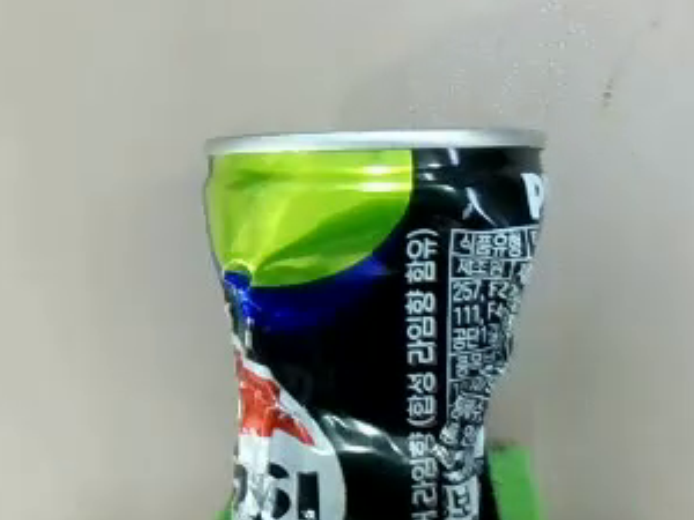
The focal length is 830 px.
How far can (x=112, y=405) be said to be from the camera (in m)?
0.154

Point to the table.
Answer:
(102,45)

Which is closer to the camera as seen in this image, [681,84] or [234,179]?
[234,179]

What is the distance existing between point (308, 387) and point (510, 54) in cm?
7.2

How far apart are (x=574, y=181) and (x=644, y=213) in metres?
0.014

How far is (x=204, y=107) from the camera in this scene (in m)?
0.146

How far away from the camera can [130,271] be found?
0.151m

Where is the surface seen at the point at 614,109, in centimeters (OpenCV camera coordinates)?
(4.6, -2.6, 13.8)

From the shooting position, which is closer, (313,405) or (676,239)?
(313,405)

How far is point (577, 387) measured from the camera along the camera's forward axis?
5.69 inches

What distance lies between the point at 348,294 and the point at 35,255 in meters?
0.079

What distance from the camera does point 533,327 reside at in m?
0.144

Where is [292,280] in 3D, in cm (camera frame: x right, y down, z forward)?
(-0.7, 0.2, 10.1)

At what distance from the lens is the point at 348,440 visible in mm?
102

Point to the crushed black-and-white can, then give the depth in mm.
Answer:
(366, 437), 102 mm

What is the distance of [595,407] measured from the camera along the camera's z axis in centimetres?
14.5

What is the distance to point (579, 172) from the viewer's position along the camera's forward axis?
0.140 m

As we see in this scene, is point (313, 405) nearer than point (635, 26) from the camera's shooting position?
Yes

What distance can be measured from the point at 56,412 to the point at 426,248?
0.092 m
